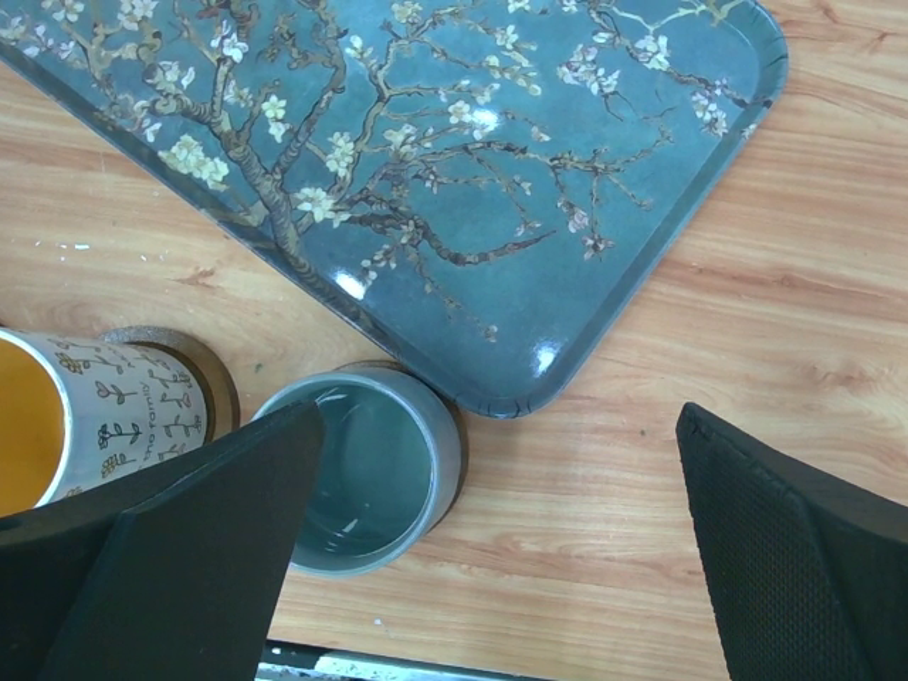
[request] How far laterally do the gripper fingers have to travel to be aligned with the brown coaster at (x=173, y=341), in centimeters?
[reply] left 19.8 cm
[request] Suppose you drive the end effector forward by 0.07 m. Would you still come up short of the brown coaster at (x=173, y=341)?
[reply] yes
